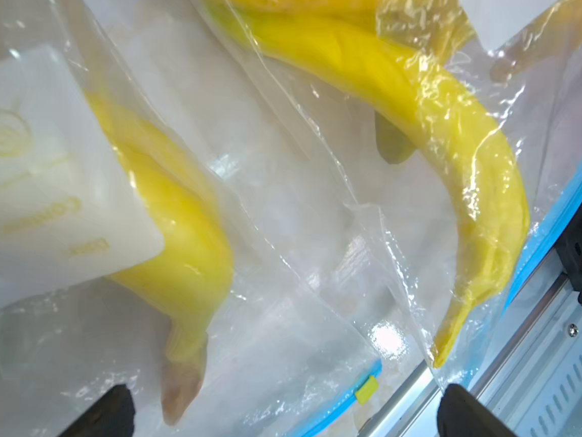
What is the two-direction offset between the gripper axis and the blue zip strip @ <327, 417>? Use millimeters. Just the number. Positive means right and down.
[22, 98]

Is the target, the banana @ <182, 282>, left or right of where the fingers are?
left

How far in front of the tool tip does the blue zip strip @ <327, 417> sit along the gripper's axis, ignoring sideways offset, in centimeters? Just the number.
5.9

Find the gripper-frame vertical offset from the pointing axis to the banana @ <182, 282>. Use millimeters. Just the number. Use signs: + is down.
-23

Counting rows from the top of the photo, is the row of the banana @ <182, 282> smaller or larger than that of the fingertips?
smaller

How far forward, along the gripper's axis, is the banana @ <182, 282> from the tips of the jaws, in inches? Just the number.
0.8

